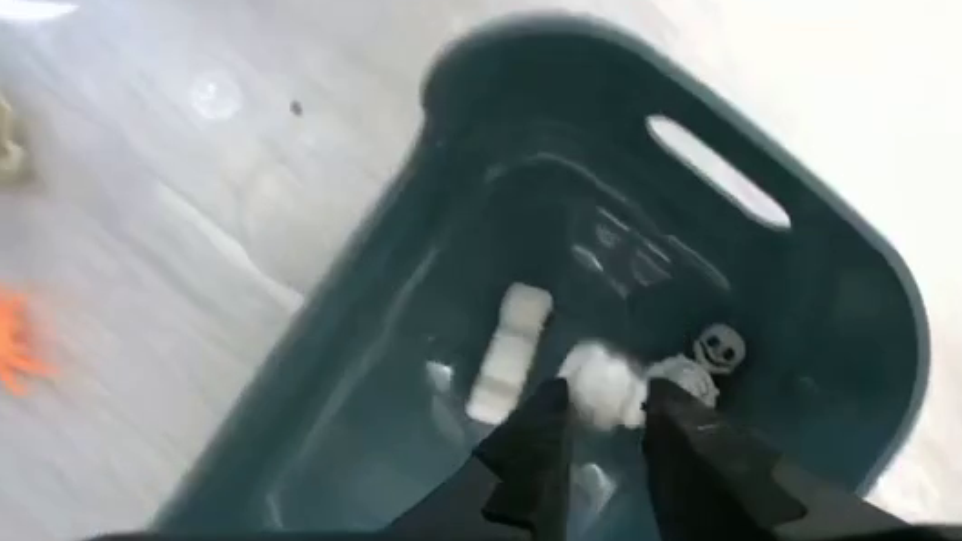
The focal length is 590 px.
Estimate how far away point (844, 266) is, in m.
0.11
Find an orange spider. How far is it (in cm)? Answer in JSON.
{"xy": [10, 361], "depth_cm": 14.6}
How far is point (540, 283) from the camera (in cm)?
14.9
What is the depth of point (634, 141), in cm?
11.7
